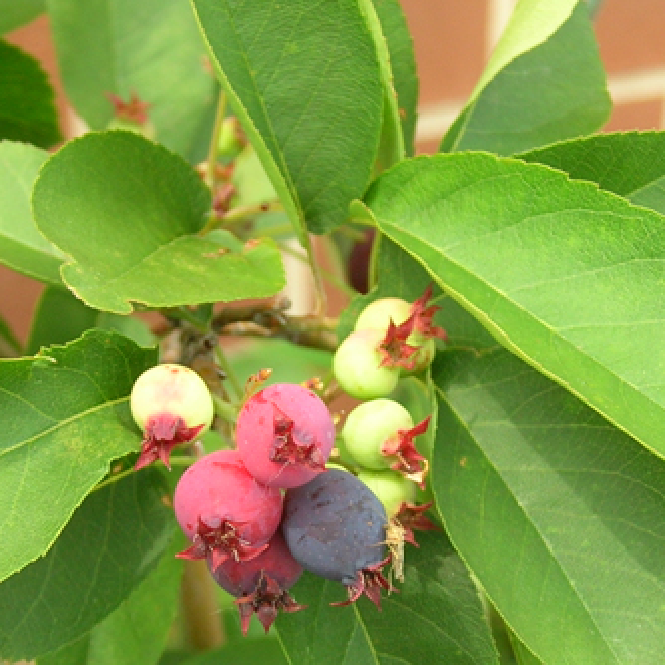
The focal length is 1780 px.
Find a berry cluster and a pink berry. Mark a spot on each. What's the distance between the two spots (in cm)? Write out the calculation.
Berry cluster: pixel (292, 473), depth ~ 17.8 cm
Pink berry: pixel (224, 509), depth ~ 17.8 cm
Offset across the image ~ 0.8 cm
Depth offset = 17.8 - 17.8 = 0.0 cm
Straight-line distance = sqrt(offset across the image**2 + depth offset**2) = sqrt(0.8**2 + 0.0**2) = 0.8 cm
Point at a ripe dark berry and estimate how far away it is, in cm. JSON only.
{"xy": [340, 533], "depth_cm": 18.0}
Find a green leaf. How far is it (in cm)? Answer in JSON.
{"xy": [627, 322], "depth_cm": 17.2}
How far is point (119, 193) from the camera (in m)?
0.187
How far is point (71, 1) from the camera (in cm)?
24.5
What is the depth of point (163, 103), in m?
0.252
